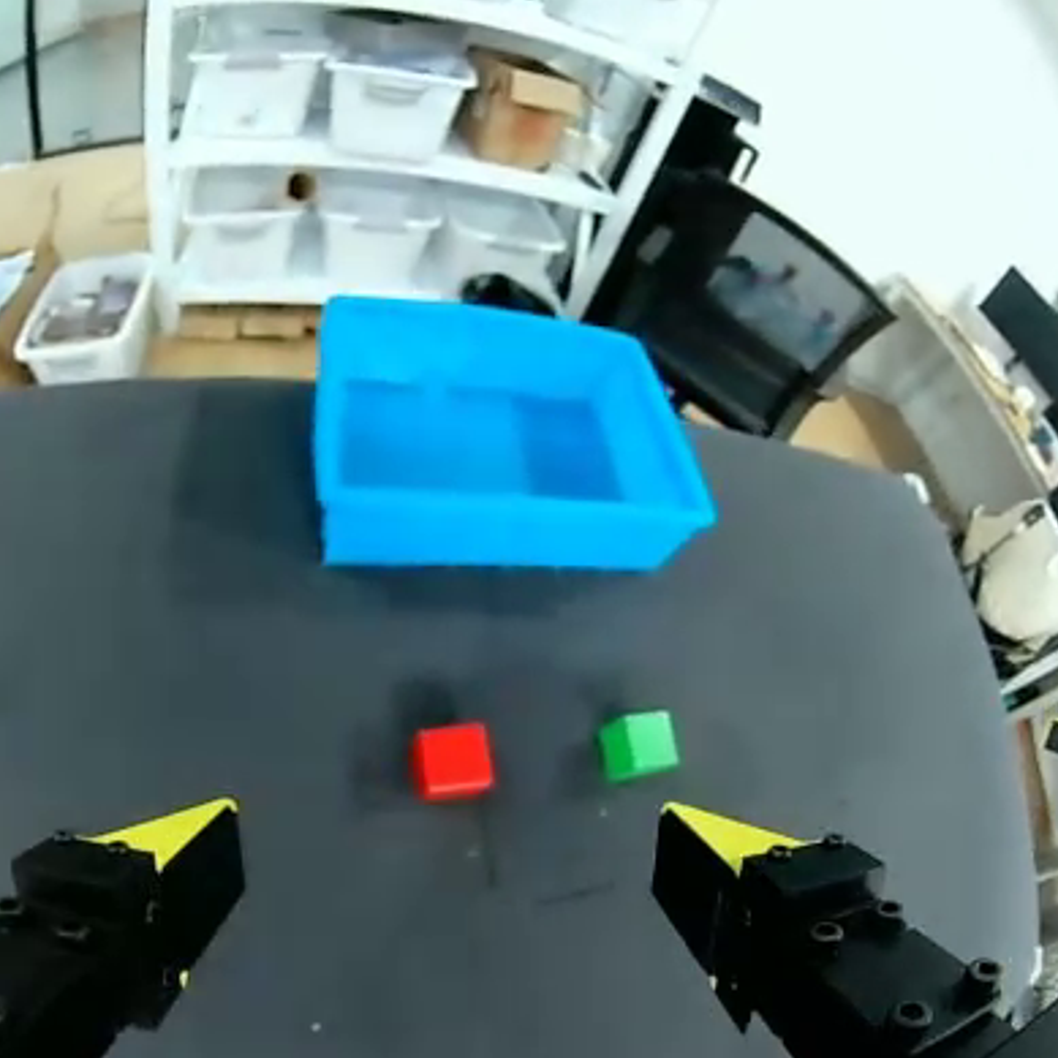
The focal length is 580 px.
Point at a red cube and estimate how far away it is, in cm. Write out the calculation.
Position in the image: (452, 757)
Edges: (413, 769), (491, 756)
Size in the image = √((491 - 413)² + (769 - 756)²) = 79 px
Physical size ≈ 3.7 cm
Distance from the camera = focal length · physical size / size in the image = 580 · 3.7 / 79 = 27.2 cm
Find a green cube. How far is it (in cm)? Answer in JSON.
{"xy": [637, 743], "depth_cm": 28.4}
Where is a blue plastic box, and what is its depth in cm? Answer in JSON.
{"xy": [488, 436], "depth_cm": 39.3}
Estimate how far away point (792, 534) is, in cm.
44.3
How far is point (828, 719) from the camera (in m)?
0.361
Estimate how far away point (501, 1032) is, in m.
0.226
